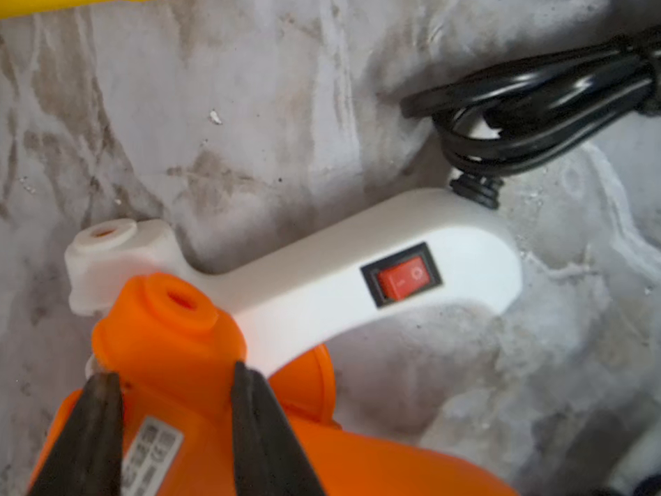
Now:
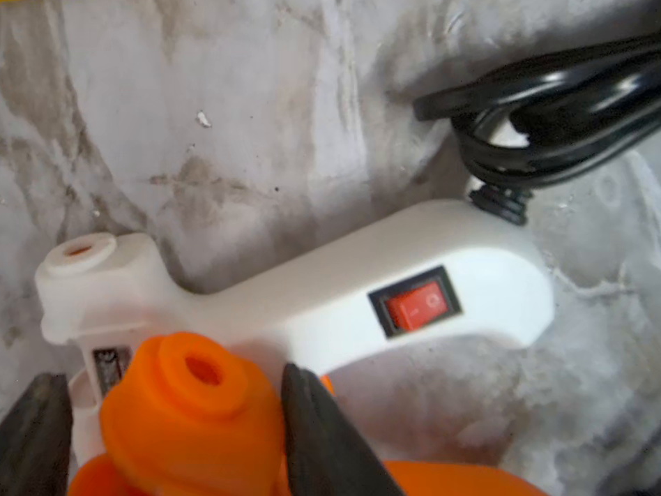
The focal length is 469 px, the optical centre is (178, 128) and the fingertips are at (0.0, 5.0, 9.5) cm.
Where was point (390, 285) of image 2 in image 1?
[379, 260]
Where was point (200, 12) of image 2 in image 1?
[213, 23]
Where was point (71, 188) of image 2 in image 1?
[95, 178]
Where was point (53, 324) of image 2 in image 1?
[80, 297]
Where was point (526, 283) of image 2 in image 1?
[499, 258]
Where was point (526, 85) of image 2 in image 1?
[495, 85]
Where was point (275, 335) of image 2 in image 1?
[276, 307]
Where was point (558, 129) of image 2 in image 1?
[523, 123]
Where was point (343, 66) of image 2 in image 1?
[339, 71]
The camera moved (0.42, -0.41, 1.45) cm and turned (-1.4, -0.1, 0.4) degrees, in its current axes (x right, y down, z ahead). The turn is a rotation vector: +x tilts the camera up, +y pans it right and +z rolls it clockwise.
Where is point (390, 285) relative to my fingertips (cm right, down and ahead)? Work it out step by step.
Match in image 1: (379, 260)
Lens distortion: small
Corrected for the turn = (379, 260) rotated by (1.4, 0.1, -0.4) degrees = (380, 246)
Shift in y = 246 - 285 = -39 px
Pixels from centre = 246 - 128 = 118 px
Depth = (focal length · move down - pixels from centre · move ahead) / shift = (469 · (-0.41) - 118 · 1.45) / (-39) = (-192.29 - 171.1) / (-39) = -363.39 / (-39) = 9.3 cm
Right of the camera ≈ 4.2 cm
Down from the camera ≈ 2.9 cm
From the fingertips = (right, down, depth) - fingertips = (4.2, 2.9, 9.3) - (0.0, 5.0, 9.5) = (4.2, -2.1, -0.2) cm
Between the fingers? no
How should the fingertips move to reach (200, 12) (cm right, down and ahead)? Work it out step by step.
Match in image 1: (213, 23)
Lens distortion: small
Corrected for the turn = (213, 23) rotated by (1.4, 0.1, -0.4) degrees = (213, 11)
Shift in x = 213 - 200 = 13 px
Pixels from centre = 213 - 178 = 35 px
Depth = (focal length · move right - pixels from centre · move ahead) / shift = (469 · 0.42 - 35 · 1.45) / 13 = (196.98 - 50.75) / 13 = 146.23 / 13 = 11.2 cm
Right of the camera ≈ 0.5 cm
Down from the camera ≈ -2.6 cm
From the fingertips = (right, down, depth) - fingertips = (0.5, -2.6, 11.2) - (0.0, 5.0, 9.5) = (0.5, -7.6, 1.7) cm
Between the fingers? no
